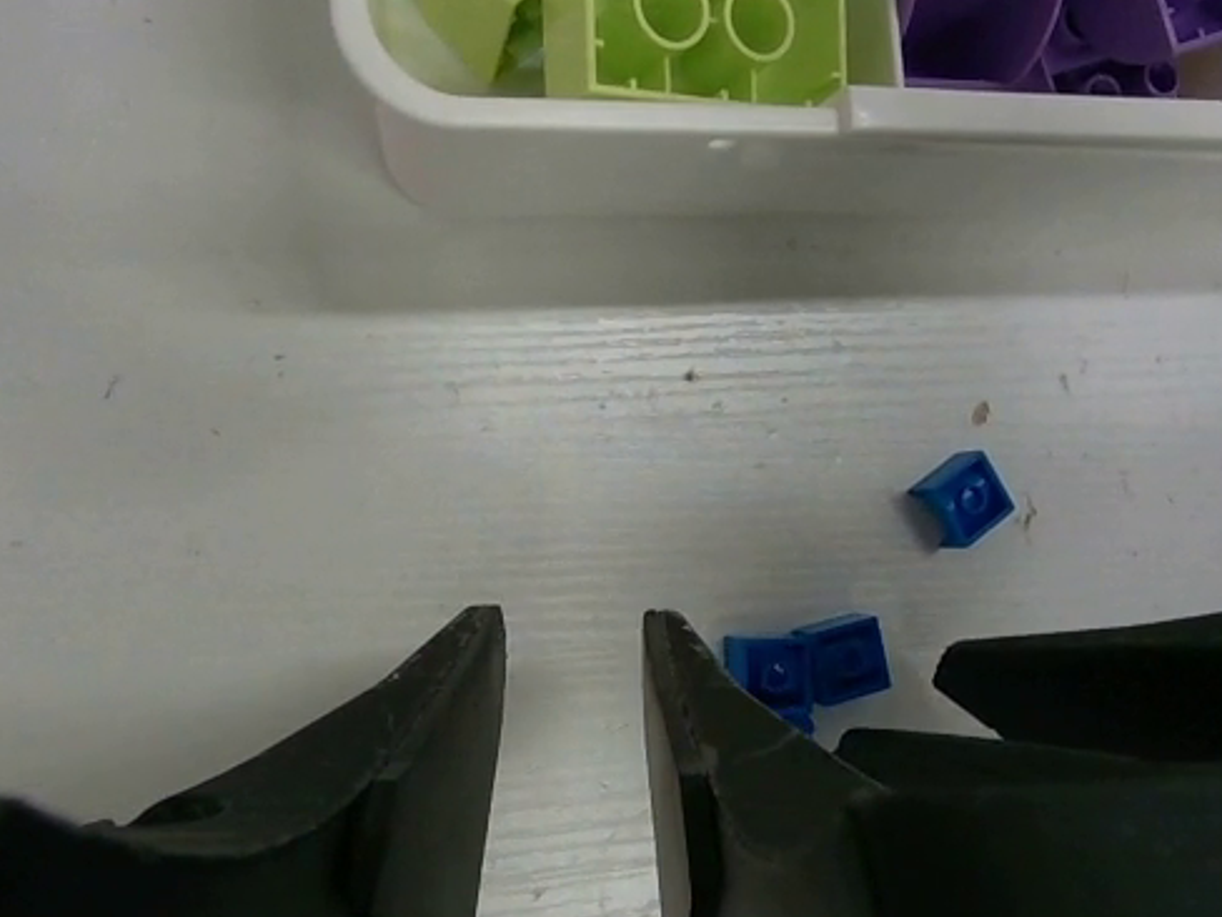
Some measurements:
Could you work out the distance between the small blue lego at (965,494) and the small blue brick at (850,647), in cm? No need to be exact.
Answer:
~4 cm
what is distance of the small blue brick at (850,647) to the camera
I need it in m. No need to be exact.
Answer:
Roughly 0.20 m.
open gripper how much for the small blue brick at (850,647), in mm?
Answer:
I'd estimate 16 mm.
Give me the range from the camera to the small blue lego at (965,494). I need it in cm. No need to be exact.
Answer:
Its depth is about 21 cm.
